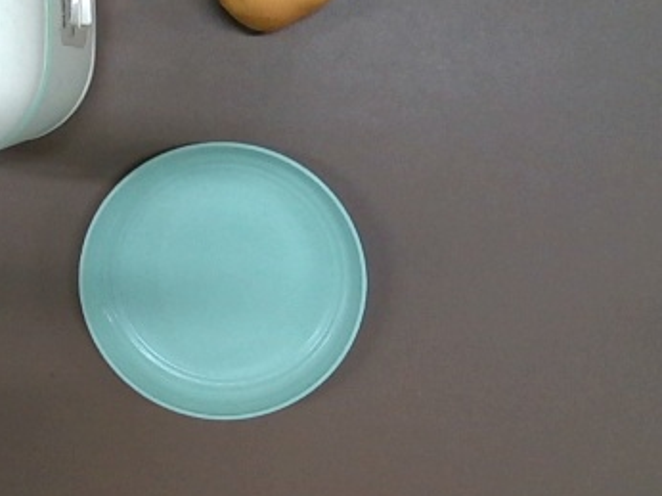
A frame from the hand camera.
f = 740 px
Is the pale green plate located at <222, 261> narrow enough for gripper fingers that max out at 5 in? No.
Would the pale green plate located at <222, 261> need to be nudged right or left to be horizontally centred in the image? right
